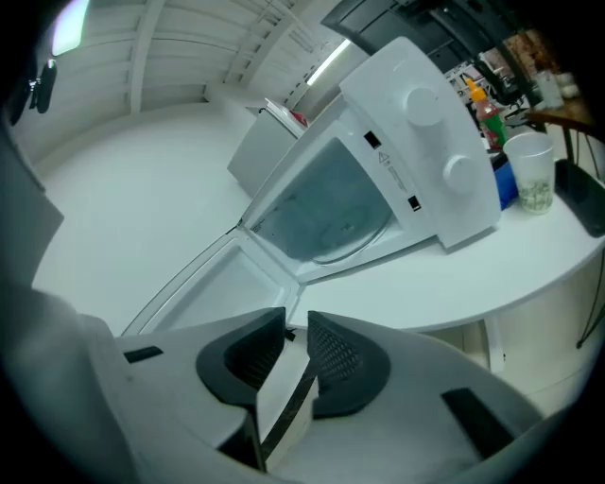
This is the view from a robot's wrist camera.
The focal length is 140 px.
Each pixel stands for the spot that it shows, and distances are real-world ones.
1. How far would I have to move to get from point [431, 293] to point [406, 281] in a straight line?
About 4.5 cm.
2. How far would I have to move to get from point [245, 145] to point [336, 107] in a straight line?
About 88.4 cm.
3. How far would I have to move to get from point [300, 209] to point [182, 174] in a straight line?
About 90.3 cm.
